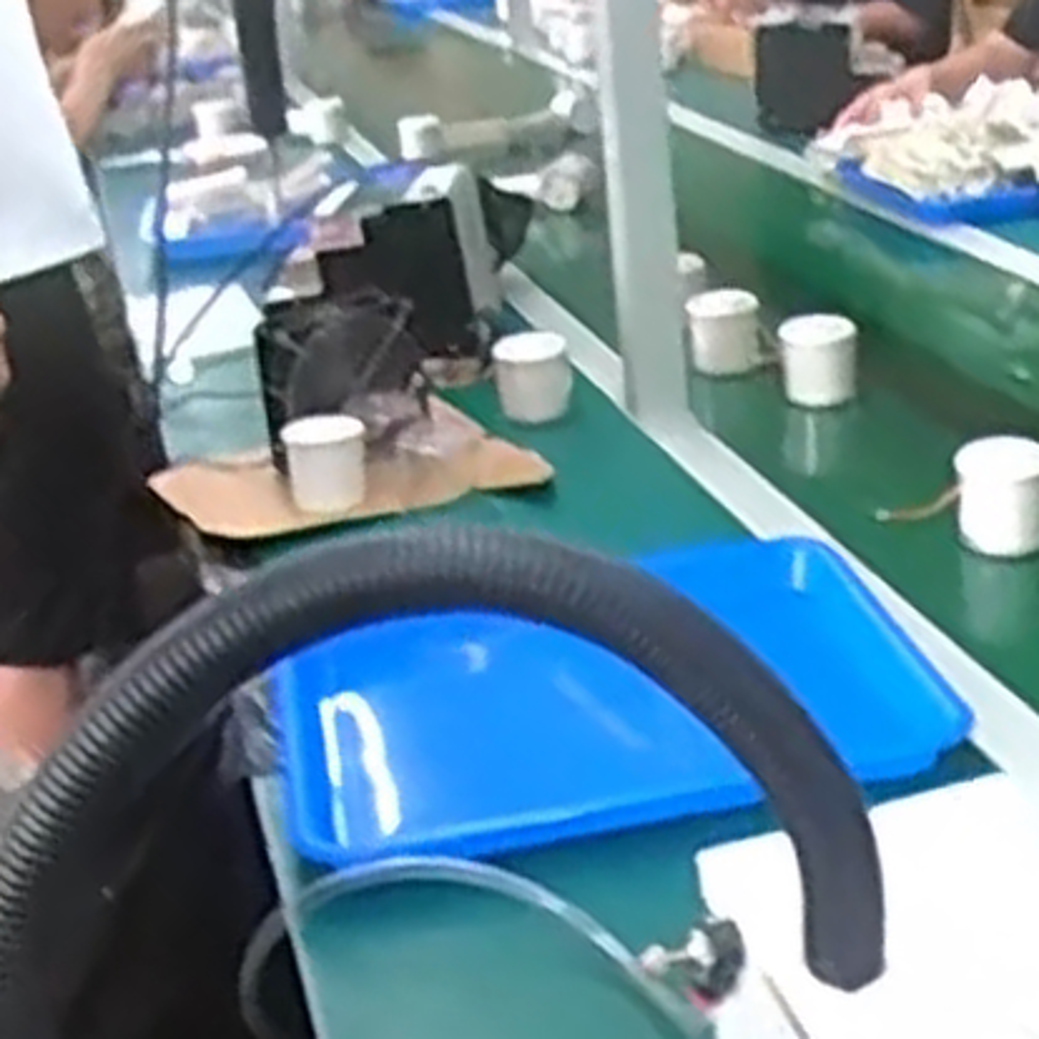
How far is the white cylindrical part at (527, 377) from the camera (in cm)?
139.1
